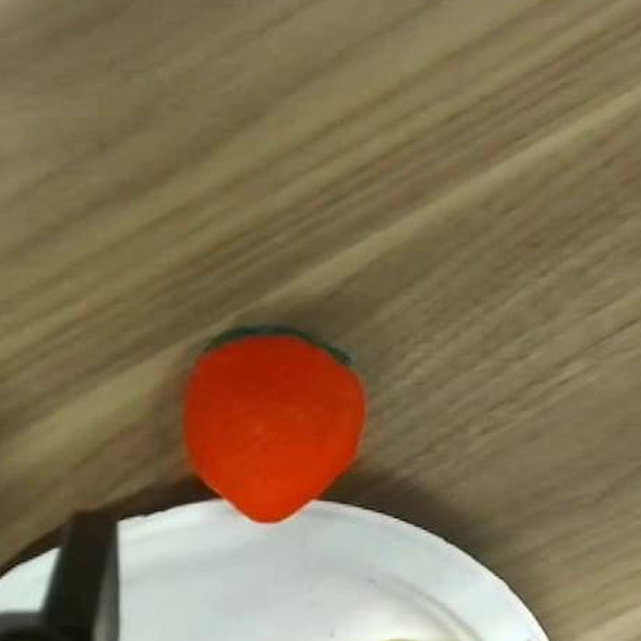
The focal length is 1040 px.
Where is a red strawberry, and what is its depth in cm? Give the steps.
Pixel: (271, 425)
Opposite edges: (195, 361), (340, 476)
Size in pixels = √((340 - 195)² + (476 - 361)²) = 185 px
Real size ≈ 4.5 cm
Depth = focal length · real size / size in pixels = 1040 · 4.5 / 185 = 25.3 cm
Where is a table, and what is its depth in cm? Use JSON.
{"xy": [638, 103], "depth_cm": 26.5}
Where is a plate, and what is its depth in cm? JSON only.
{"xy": [228, 626], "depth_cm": 31.4}
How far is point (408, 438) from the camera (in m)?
0.297
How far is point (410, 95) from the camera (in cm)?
25.6
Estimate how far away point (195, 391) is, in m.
0.255
